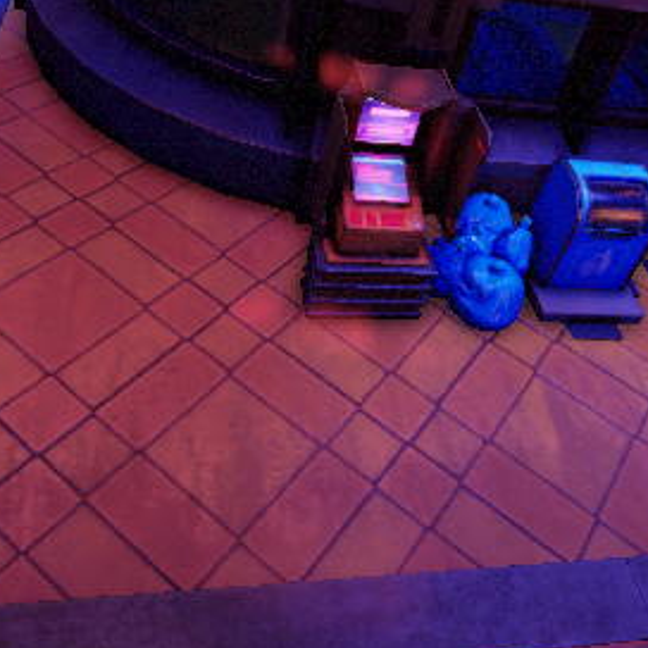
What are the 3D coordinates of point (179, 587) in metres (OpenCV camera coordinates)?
(-0.83, 1.46, 4.82)

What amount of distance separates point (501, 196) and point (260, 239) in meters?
2.53

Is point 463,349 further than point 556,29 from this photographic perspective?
No

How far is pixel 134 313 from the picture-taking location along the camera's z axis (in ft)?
19.8

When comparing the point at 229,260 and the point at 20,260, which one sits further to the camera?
the point at 229,260

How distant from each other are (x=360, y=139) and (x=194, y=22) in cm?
230

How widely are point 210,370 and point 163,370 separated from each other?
344mm

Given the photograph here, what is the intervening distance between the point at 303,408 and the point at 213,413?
25.7 inches

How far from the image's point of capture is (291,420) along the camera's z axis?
18.6 feet

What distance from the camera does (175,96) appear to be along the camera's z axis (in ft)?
22.3

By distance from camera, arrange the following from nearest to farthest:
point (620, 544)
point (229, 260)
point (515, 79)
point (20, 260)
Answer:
point (620, 544) → point (20, 260) → point (229, 260) → point (515, 79)

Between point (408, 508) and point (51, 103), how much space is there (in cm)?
525

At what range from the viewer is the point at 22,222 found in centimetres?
642

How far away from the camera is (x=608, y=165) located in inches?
257

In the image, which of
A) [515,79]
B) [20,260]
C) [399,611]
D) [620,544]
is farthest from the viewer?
[515,79]

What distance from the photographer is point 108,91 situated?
274 inches

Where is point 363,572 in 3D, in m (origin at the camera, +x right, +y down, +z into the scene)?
(0.25, 1.47, 5.08)

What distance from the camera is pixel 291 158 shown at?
6.68m

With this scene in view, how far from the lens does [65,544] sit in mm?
4854

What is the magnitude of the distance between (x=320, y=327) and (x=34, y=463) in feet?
7.57

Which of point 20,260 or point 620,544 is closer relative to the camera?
point 620,544

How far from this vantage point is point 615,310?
689 cm

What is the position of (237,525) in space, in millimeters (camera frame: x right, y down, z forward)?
(-538, 1198, 5121)
